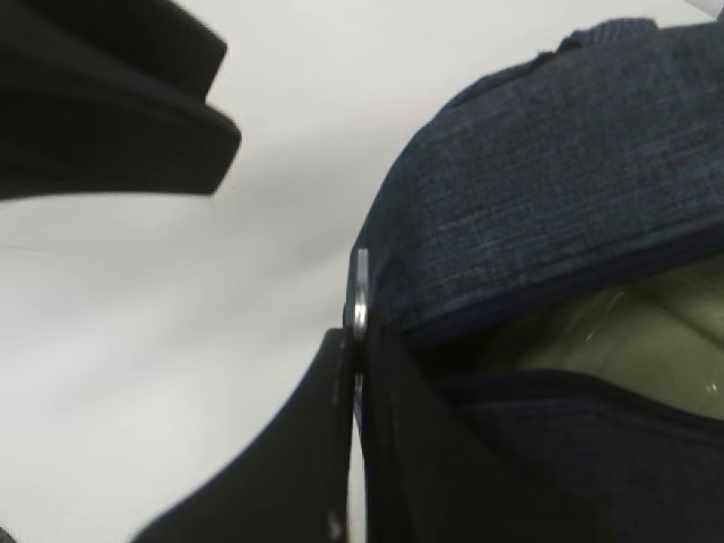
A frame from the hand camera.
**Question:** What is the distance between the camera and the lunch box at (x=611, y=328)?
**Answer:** 18.9 cm

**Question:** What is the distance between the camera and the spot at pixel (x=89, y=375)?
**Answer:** 28.7 cm

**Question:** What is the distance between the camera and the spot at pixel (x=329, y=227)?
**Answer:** 34.0 cm

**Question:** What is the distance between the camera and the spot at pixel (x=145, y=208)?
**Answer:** 34.9 cm

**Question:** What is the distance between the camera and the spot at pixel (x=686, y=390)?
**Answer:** 17.6 cm

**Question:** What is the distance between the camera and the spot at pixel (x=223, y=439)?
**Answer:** 26.7 cm

